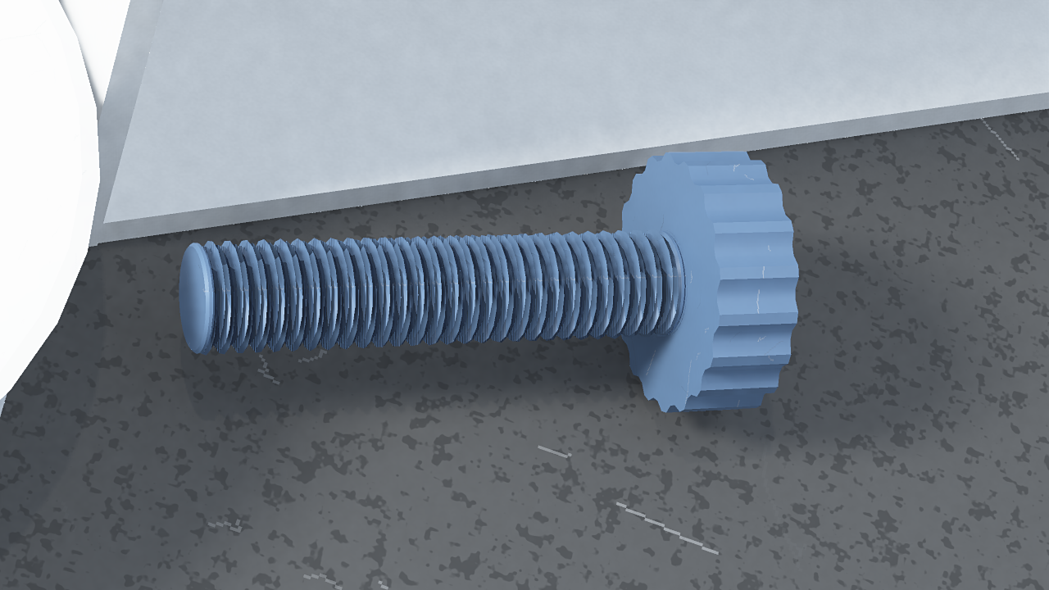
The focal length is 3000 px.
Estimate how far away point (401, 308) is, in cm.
52.5
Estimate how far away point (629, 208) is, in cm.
56.5
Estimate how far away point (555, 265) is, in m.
0.534
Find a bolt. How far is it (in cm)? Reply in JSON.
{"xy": [641, 282], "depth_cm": 54.0}
